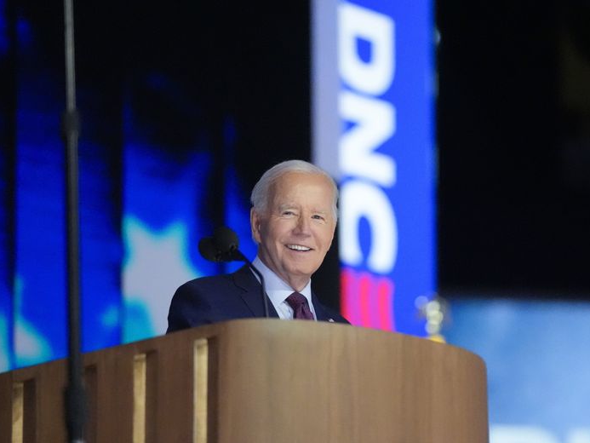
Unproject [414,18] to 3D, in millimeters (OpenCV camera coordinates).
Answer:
(556, -947, 13155)

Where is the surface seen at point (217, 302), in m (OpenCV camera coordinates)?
(-0.18, 0.18, 6.40)

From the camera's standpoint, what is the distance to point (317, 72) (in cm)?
1210

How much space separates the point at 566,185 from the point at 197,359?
1089cm

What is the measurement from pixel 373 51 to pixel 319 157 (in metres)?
0.87

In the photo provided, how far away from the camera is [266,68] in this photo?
38.6 feet

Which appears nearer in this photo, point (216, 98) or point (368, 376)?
point (368, 376)

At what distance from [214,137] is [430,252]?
6.53 feet

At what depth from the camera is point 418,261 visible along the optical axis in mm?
12796

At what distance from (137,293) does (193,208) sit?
1.84 feet

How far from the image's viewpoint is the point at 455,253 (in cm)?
1558

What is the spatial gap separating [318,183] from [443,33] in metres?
8.76

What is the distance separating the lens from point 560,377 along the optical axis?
1491 centimetres

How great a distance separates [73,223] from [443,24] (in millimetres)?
11245

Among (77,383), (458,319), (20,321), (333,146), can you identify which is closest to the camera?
(77,383)

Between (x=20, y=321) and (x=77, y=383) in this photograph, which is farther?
(x=20, y=321)

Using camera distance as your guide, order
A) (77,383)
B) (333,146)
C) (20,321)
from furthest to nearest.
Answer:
(333,146), (20,321), (77,383)

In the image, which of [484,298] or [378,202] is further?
[484,298]

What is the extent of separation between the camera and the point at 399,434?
5.40 meters

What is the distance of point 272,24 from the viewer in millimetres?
11891

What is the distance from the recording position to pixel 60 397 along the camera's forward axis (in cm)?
541

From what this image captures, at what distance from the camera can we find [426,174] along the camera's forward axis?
42.3ft

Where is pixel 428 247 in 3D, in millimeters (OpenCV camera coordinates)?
(608, 118, 12842)
